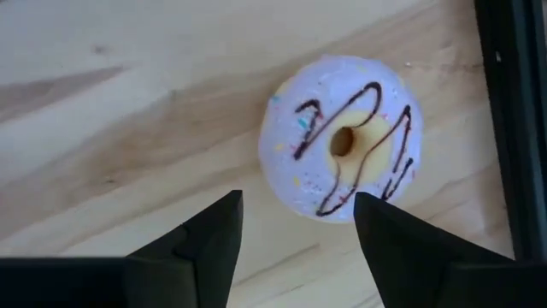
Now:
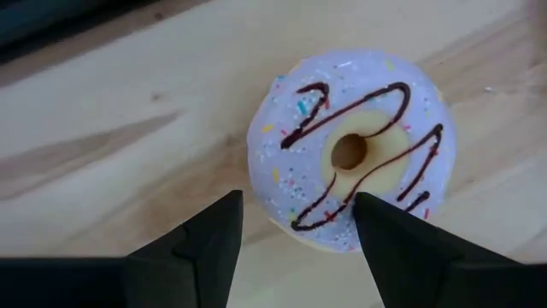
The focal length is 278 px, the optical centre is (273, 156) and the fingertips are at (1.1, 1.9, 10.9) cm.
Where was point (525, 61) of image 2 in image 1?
[437, 42]
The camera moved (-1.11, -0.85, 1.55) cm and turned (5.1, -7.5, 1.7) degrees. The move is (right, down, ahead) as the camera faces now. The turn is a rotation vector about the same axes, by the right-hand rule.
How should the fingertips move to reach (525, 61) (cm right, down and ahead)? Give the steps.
In image 1: (437, 42)
Lens distortion: small
With the camera's turn undone = (437, 42) rotated by (-5.1, 7.5, -1.7) degrees = (480, 56)
Disparity in x = 480 − 525 = -45 px
Pixels from centre = 480 − 273 = 207 px
Depth = (focal length × move right − pixels from centre × move ahead) / disparity = (278 × (-1.11) − 207 × 1.55) / (-45) = (-308.58 − 320.85) / (-45) = -629.43 / (-45) = 14.0 cm
Right of the camera = (x − centre x) × depth / focal length = (525 − 273) × 14.0 / 278 = 12.7 cm
Down from the camera = (y − centre y) × depth / focal length = (61 − 156) × 14.0 / 278 = -4.8 cm
From the fingertips = (right, down, depth) − fingertips = (12.7, -4.8, 14.0) − (1.1, 1.9, 10.9) = (11.6, -6.7, 3.1) cm
Between the fingers? no
